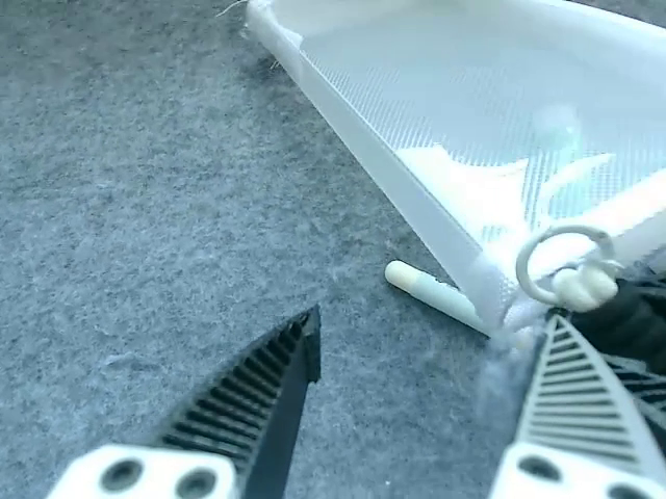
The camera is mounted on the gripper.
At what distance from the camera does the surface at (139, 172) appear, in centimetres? about 24 cm
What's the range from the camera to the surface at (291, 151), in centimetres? about 24 cm
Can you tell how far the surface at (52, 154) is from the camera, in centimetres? about 25 cm
